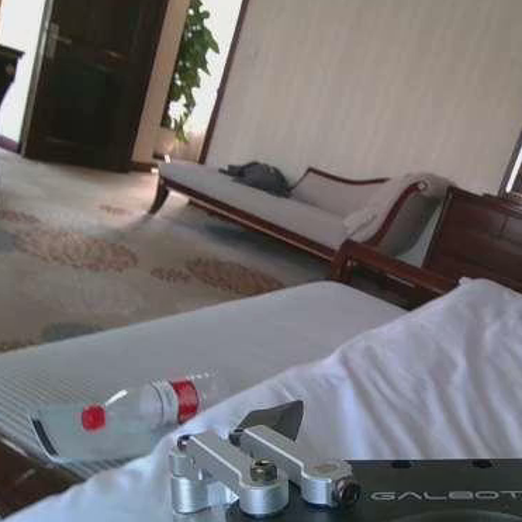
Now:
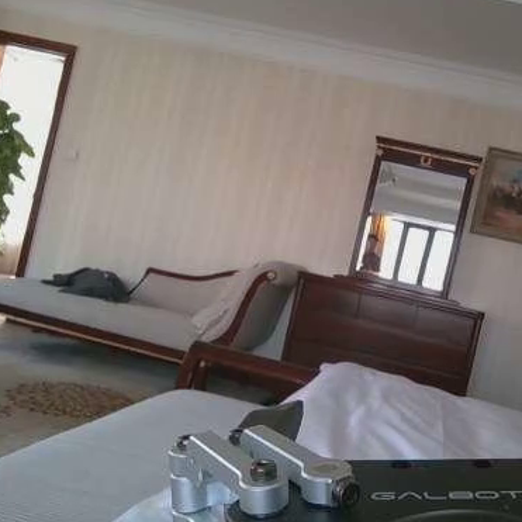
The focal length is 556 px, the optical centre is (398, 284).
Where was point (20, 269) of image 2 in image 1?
[202, 157]
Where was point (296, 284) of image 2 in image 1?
[444, 198]
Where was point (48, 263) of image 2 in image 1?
[225, 154]
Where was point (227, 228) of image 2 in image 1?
[384, 136]
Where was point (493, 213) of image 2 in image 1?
out of view
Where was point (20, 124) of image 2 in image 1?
[209, 21]
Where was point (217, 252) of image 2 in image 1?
[372, 159]
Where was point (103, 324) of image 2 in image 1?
[266, 215]
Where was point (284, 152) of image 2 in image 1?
[449, 62]
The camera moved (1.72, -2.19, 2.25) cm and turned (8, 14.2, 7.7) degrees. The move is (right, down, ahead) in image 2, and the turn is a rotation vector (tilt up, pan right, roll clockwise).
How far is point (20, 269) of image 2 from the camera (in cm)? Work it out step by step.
Match in image 1: (202, 157)
Lens distortion: small
With the camera's turn undone = (202, 157) rotated by (-8, -14.2, -7.7) degrees = (22, 266)
Shift in y = 266 − 269 = -3 px, too small to triangulate
Depth ≈ 392.7 cm
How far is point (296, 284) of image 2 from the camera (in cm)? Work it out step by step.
Match in image 1: (444, 198)
Lens distortion: small
With the camera's turn undone = (444, 198) rotated by (-8, -14.2, -7.7) degrees = (299, 280)
Shift in y = 280 − 284 = -4 px, too small to triangulate
Depth ≈ 339.8 cm
